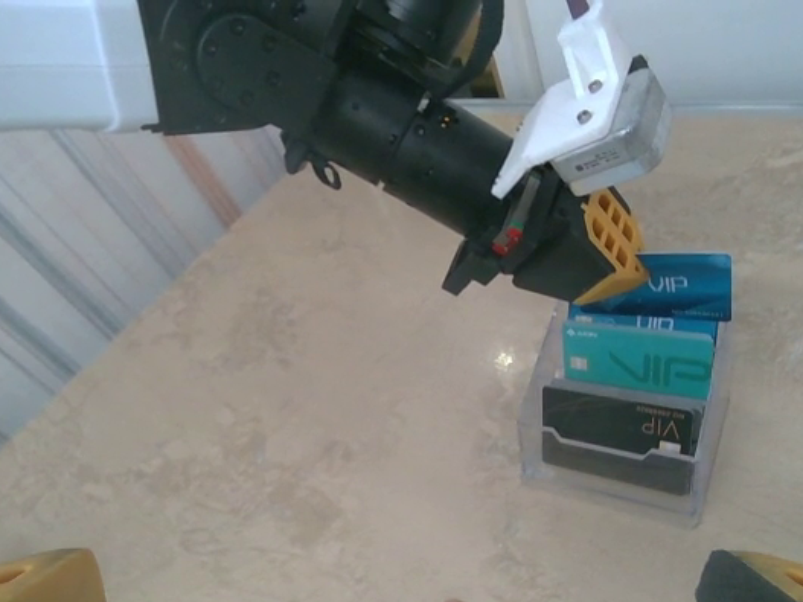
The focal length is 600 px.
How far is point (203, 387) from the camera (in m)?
0.59
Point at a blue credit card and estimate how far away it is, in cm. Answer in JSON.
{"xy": [691, 285], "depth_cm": 34.3}
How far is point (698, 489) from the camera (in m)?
0.34
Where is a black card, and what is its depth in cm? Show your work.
Pixel: (639, 427)
Edge pixels: (542, 411), (696, 435)
Apparent size = sqrt((696 - 542)^2 + (435 - 411)^2) = 156 px
True size ≈ 8.6 cm
Depth = focal length * true size / apparent size = 600 * 8.6 / 156 = 33.1 cm
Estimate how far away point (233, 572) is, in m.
0.43
